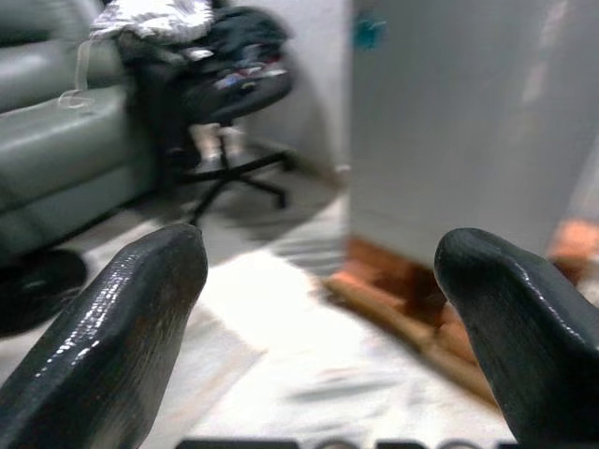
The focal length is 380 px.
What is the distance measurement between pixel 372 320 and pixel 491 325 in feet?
3.036

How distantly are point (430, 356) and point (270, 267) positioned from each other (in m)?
0.521

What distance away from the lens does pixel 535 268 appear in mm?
70

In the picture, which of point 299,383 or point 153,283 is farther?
point 299,383

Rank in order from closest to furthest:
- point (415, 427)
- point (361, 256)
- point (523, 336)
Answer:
point (523, 336) < point (415, 427) < point (361, 256)

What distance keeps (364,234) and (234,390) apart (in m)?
0.472

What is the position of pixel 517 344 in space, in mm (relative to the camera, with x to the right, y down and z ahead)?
(40, 23, 70)

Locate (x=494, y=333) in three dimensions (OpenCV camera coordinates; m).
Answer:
(0.040, 0.023, 0.077)

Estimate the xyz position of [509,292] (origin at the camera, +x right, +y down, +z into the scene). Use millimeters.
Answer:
(39, 13, 71)

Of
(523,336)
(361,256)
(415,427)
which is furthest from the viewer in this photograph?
(361,256)

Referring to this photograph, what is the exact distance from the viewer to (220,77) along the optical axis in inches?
43.46

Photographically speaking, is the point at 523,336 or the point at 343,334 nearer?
the point at 523,336

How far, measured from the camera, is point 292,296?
105.1 cm

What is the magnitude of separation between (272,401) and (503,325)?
0.841 m

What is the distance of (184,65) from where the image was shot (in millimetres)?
1059

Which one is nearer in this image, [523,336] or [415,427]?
[523,336]

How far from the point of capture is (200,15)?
112.8 centimetres

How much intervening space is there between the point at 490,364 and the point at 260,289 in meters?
1.029

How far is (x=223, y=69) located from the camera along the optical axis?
113.1 centimetres

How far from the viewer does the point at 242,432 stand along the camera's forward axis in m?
0.773

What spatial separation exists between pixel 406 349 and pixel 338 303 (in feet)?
0.693

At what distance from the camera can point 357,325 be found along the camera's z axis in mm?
956

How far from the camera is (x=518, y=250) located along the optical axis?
0.077m
